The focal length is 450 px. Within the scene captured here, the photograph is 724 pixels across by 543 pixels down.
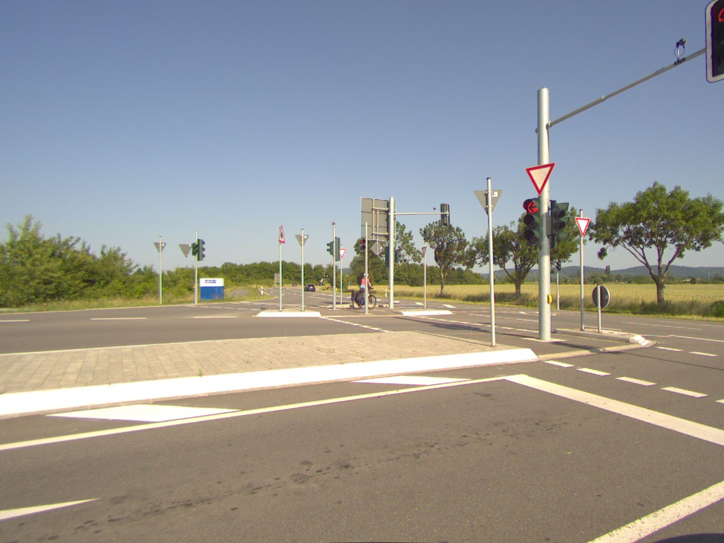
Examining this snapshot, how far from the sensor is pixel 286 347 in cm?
778

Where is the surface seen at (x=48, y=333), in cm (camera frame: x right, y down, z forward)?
(-683, 131, 1001)

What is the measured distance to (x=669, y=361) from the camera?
7.75 meters

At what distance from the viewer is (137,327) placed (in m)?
11.5

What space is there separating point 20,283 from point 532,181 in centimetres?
2928

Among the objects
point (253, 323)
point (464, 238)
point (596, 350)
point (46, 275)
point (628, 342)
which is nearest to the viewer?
point (596, 350)

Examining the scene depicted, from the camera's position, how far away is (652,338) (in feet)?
35.9

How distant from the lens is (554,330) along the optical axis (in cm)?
1222

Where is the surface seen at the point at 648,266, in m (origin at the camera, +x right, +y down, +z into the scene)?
(21.91, -0.35, 33.13)

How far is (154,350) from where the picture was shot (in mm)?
7203

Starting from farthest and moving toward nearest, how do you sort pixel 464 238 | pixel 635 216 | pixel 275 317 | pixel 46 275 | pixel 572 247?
pixel 464 238, pixel 572 247, pixel 635 216, pixel 46 275, pixel 275 317

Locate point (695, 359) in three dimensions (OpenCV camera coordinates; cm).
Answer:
(627, 158, 811)

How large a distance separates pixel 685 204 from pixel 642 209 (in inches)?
123

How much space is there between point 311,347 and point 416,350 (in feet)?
6.03

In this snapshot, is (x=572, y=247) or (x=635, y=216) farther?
(x=572, y=247)

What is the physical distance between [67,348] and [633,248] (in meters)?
37.6

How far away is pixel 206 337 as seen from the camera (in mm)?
9214

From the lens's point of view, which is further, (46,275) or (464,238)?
(464,238)

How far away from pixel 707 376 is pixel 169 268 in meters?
54.0

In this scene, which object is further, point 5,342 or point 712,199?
point 712,199

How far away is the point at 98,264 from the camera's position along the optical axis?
40.2 metres

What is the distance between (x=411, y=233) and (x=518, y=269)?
1131 inches

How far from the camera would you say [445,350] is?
7850 millimetres
